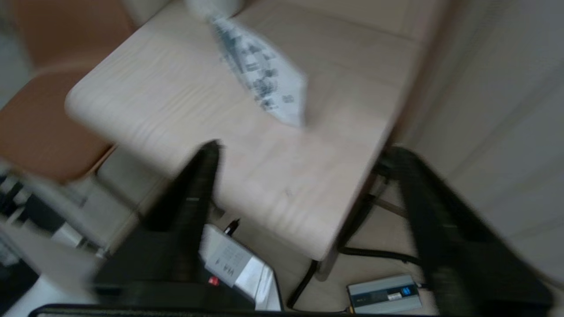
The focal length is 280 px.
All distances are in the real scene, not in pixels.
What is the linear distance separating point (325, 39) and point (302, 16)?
0.071 meters

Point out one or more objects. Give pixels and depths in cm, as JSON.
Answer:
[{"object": "grey box", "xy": [385, 292], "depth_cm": 99.6}, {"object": "bag", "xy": [264, 79], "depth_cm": 36.3}]

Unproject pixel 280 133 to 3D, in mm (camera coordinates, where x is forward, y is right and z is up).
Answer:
(381, -6, 34)

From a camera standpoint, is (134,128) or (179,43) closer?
(134,128)

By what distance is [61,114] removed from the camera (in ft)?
2.772

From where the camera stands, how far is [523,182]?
1.961 ft

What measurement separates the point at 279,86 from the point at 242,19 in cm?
23.4

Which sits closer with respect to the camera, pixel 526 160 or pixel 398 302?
pixel 526 160

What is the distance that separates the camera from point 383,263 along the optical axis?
106.5cm

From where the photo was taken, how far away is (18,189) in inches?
22.62

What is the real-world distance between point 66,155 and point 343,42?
2.563 ft

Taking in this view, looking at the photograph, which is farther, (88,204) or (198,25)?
(88,204)

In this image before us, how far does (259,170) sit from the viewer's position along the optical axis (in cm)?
35.5

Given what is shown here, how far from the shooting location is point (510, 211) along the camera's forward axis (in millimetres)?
703

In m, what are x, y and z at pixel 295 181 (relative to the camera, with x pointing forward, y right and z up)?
(0.340, 0.013, -0.027)

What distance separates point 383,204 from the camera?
110.8 cm

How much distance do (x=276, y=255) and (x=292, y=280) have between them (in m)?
0.113

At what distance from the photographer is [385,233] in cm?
109.4
